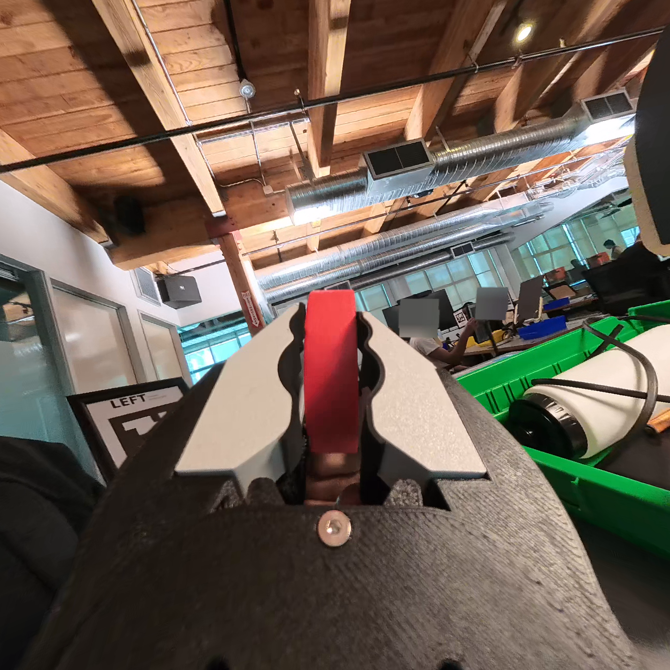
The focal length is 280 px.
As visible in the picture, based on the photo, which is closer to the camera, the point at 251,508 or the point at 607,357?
the point at 251,508

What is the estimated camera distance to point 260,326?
10.547ft

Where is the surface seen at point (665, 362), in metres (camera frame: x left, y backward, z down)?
(-0.311, -0.265, 0.026)

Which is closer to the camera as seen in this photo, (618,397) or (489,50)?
(618,397)

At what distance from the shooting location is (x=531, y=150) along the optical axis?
328.5 centimetres

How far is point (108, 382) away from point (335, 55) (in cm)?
319.2

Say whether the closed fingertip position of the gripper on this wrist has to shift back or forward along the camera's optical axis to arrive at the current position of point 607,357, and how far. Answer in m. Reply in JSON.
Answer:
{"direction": "forward", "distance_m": 0.133}

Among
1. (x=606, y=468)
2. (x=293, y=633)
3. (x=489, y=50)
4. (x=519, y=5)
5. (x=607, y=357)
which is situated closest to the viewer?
(x=293, y=633)

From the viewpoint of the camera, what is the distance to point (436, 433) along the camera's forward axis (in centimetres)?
7.3

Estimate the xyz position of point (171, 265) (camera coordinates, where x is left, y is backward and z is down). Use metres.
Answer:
(2.513, -4.320, -1.065)

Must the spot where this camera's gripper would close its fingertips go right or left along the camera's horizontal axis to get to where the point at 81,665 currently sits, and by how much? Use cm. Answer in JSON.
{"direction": "left", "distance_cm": 3.1}

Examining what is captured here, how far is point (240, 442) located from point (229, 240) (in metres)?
3.65

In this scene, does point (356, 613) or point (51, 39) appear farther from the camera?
point (51, 39)

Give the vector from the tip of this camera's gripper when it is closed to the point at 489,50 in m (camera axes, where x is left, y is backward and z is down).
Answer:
(-1.505, -2.583, -2.759)

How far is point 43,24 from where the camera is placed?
1627mm

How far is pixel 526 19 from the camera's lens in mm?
2596

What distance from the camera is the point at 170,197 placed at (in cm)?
321.1

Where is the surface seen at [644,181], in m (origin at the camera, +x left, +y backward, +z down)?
(-0.525, -0.477, -0.259)

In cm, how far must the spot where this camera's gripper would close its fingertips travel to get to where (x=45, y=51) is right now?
295.2

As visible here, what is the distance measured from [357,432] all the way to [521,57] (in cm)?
353.3

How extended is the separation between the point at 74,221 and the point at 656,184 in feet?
12.33

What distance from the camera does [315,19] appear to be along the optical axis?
194.5cm

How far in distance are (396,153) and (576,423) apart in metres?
3.21

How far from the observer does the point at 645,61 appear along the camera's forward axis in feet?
11.39

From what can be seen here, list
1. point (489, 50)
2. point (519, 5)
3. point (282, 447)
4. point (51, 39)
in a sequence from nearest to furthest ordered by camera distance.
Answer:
1. point (282, 447)
2. point (51, 39)
3. point (519, 5)
4. point (489, 50)

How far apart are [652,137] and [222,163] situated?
3.47 meters

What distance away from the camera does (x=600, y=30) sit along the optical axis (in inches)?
107.25
